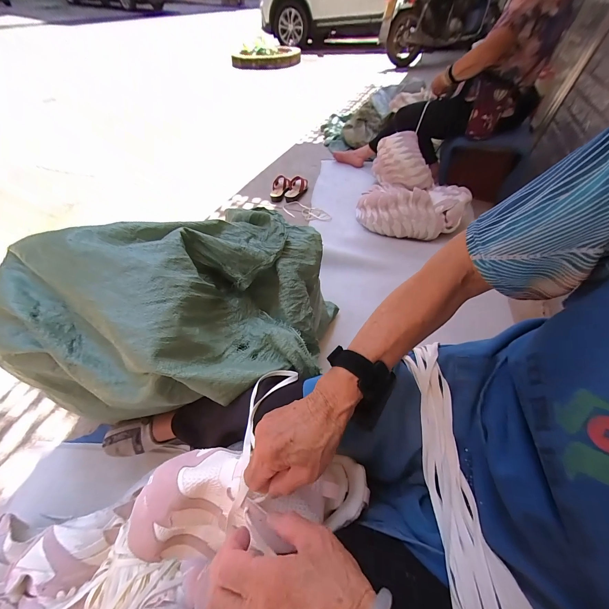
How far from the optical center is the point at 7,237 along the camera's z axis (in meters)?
1.42

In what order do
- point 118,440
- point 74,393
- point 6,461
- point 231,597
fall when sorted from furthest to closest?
point 6,461, point 118,440, point 74,393, point 231,597

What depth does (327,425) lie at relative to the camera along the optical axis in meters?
0.25

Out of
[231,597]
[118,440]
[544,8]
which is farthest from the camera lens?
[544,8]

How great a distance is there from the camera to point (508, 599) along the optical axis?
0.758ft

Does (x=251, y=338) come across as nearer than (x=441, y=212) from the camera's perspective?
Yes

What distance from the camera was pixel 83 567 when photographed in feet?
1.41

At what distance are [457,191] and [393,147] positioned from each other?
370 millimetres

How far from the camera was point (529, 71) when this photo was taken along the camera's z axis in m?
1.13

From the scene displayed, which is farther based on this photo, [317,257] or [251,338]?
[317,257]

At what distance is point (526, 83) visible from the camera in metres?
1.16

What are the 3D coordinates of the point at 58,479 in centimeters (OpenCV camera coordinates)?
(-58.3, 41.4, 63.1)

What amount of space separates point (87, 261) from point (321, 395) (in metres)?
0.41

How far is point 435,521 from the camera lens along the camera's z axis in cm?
28.7

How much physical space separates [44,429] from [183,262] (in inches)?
26.81

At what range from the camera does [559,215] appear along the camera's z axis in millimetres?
202

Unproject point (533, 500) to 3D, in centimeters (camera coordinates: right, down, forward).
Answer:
(19.6, 16.8, 22.8)

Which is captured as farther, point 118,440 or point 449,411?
point 118,440

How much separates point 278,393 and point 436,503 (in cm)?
22.0

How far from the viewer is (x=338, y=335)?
0.85 metres

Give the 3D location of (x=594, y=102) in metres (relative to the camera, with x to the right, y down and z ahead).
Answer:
(1.228, -0.856, 1.128)

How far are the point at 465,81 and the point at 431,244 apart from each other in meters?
0.77

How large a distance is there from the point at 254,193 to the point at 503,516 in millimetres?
1747
